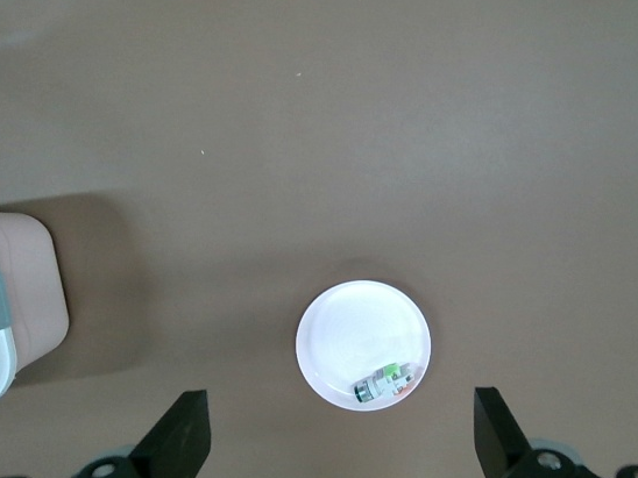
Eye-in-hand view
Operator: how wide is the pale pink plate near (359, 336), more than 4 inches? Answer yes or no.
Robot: yes
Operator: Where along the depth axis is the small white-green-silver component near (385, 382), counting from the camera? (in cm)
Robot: Close to 60.1 centimetres.
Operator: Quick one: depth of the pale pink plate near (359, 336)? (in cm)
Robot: Looks like 62.6 centimetres.
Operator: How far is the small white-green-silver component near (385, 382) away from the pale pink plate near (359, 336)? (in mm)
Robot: 71 millimetres or so.
